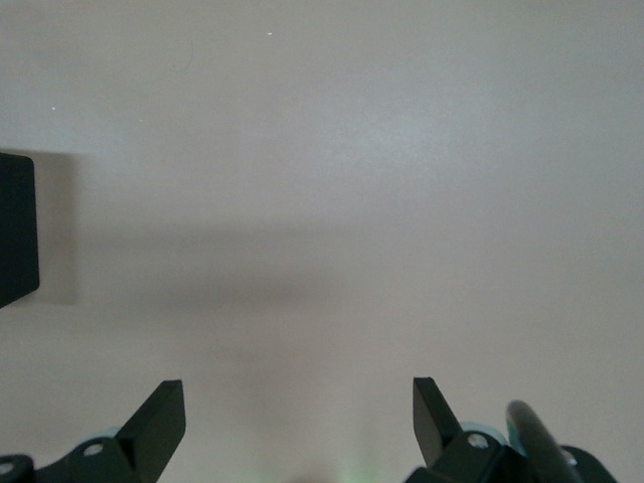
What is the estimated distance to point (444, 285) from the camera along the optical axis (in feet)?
2.107

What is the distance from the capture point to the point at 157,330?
670mm

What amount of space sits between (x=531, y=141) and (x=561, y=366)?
38.5 cm

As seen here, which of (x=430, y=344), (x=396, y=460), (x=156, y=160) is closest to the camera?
(x=156, y=160)

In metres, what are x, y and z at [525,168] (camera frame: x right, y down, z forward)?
(0.315, -0.117, 0.605)

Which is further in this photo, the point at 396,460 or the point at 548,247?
the point at 396,460

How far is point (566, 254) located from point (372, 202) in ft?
1.069

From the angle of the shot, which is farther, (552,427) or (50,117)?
(552,427)

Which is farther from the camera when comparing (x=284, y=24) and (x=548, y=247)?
(x=548, y=247)

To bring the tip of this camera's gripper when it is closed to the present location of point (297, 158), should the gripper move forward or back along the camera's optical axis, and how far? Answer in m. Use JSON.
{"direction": "forward", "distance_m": 0.448}

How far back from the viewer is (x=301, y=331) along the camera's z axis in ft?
2.174

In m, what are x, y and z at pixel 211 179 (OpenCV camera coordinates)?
(-0.180, -0.101, 0.622)

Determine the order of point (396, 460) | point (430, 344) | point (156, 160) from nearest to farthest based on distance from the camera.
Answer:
point (156, 160), point (430, 344), point (396, 460)

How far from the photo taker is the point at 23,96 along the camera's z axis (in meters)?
0.605

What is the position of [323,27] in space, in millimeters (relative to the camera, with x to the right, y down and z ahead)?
(-2, -321, 577)

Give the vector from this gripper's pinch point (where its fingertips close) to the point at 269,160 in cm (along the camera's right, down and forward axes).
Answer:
(-7.6, -19.0, 45.0)

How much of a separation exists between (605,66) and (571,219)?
0.758ft

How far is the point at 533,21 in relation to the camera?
56.8 centimetres

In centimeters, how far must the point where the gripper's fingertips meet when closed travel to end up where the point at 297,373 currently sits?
54.2

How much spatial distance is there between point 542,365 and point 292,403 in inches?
17.25

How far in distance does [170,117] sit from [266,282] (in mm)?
302

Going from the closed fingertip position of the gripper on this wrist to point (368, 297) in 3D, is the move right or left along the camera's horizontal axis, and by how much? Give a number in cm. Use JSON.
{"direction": "right", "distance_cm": 8.4}

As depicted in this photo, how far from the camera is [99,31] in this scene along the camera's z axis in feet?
1.923

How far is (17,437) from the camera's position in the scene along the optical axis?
28.10 inches

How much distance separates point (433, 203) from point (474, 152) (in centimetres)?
10.0

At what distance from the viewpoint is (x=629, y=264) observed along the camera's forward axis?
2.059 feet

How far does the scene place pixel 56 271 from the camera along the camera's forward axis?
65.5 centimetres
